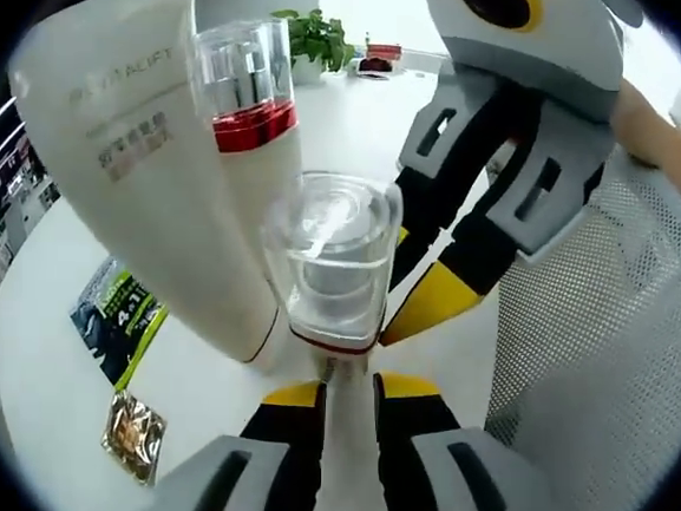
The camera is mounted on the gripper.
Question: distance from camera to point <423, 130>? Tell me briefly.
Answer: It's about 9.6 centimetres away.

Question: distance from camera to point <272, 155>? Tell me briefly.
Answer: It's about 8.6 centimetres away.

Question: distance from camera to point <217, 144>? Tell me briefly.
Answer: It's about 7.5 centimetres away.

